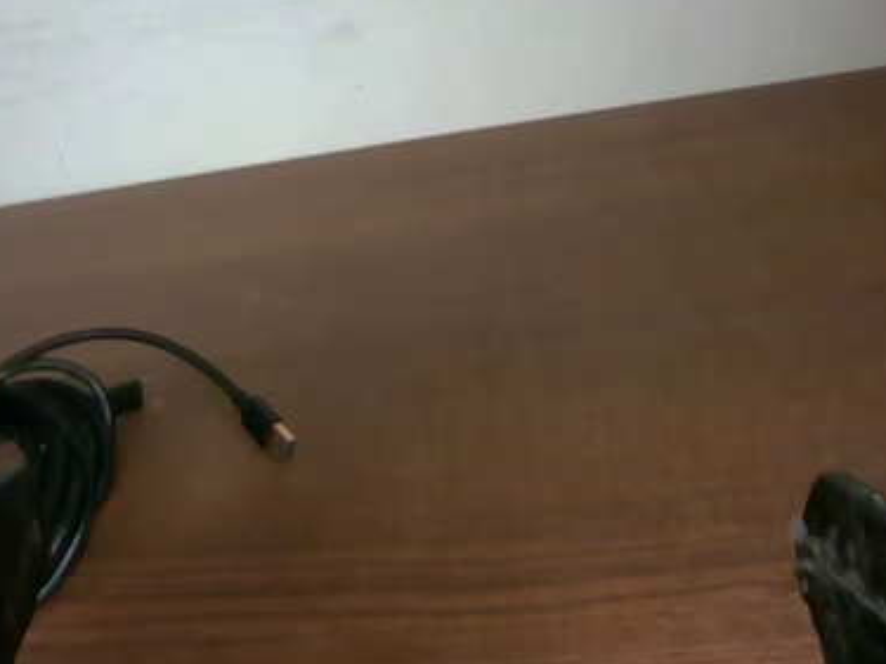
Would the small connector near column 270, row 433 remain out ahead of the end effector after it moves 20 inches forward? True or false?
False
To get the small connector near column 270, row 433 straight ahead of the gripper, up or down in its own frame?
Down
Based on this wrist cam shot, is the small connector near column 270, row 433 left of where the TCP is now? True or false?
True
